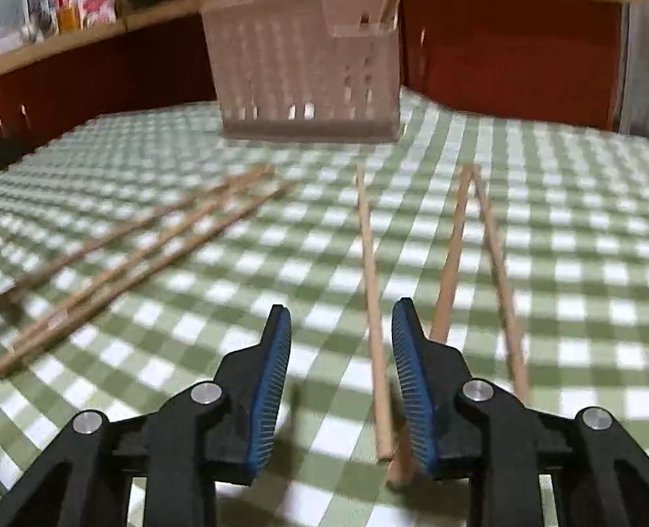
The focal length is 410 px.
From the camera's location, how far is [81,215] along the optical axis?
0.994 feet

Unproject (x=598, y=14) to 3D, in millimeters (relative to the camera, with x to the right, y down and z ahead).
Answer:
(422, -368, 420)

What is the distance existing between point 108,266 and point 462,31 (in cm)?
60.5

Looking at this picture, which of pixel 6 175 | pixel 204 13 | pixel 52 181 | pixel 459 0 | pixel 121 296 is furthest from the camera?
pixel 459 0

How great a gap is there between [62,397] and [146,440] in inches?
4.96

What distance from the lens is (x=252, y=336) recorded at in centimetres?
17.8

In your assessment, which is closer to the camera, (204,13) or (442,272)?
(442,272)

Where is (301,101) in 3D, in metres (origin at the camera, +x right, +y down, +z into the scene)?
(-0.021, -0.143, 0.337)

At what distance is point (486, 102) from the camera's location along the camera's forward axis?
0.602m

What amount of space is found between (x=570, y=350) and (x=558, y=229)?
0.319 feet

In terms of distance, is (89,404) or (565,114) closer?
(89,404)

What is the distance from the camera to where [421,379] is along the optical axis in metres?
0.085

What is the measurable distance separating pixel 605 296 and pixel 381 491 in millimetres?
143

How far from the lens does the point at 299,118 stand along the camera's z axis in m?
0.348

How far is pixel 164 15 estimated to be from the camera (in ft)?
2.445

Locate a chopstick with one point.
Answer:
(373,319)

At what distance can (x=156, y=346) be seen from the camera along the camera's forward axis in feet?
0.586

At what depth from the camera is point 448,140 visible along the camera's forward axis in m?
0.343
